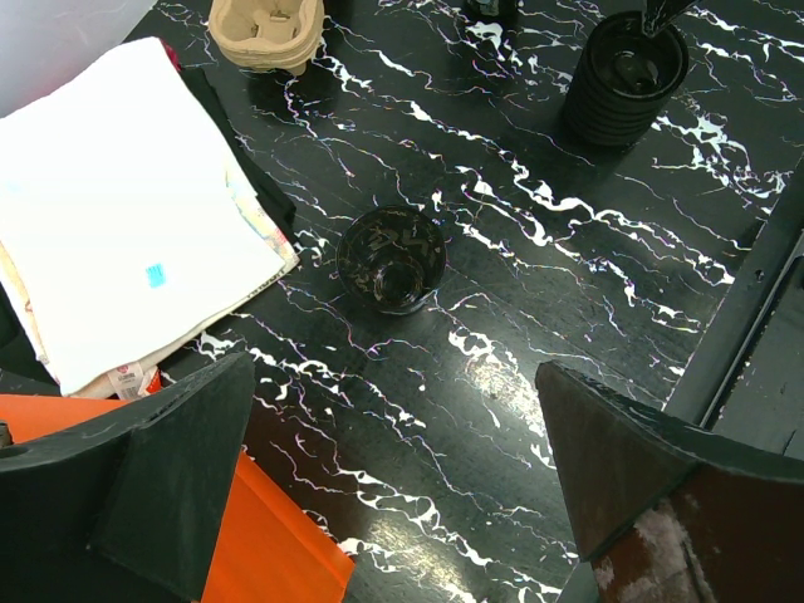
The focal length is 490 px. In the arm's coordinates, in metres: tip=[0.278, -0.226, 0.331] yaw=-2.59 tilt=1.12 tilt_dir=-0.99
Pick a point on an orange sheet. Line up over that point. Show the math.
Orange sheet: pixel (274, 555)
Spot straight below the gripper: (417, 411)
Error right in the picture: about -0.097 m
Error up in the picture: about -0.104 m
Picture right, in the arm's axes = (cos(yaw), sin(yaw)) = (cos(-2.59), sin(-2.59)) = (-0.852, -0.524)
Picture up, in the arm's axes = (-sin(yaw), cos(yaw)) = (0.524, -0.852)
Move = error right * picture right + error up * picture up = -0.097 * (-0.852, -0.524) + (-0.104) * (0.524, -0.852) = (0.028, 0.139) m
Target = tip + move = (0.278, -0.226) + (0.028, 0.139) = (0.306, -0.087) m
Length of the move = sqrt(0.028^2 + 0.139^2) = 0.142 m
Lined up before the move (within 0.02 m)? 0.142 >= 0.02, so no
